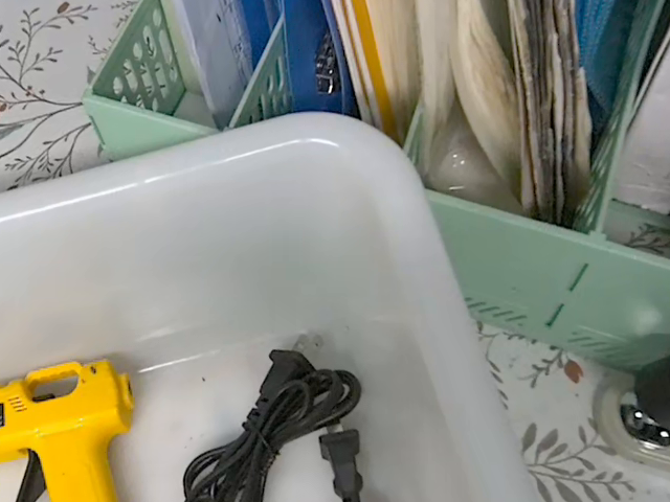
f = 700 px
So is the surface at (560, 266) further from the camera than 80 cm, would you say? No
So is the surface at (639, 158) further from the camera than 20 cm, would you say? Yes
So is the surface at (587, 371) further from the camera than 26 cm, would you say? Yes
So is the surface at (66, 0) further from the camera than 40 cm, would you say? Yes
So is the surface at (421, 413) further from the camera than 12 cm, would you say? Yes
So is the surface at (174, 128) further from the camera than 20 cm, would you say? Yes
